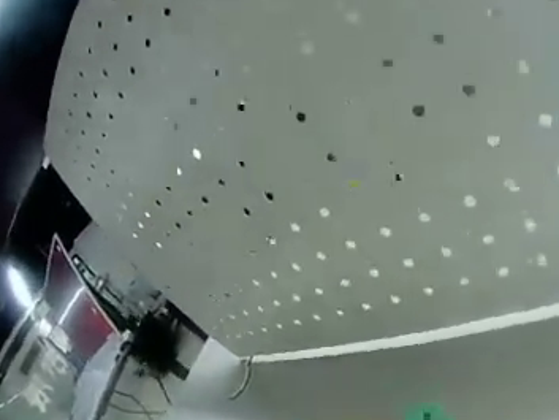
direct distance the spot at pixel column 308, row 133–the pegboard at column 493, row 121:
0.089 m
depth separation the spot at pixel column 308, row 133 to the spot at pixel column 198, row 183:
0.061 m
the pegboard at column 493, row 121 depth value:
0.119 m
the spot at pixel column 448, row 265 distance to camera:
0.173 m
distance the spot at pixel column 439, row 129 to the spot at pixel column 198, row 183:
0.159 m
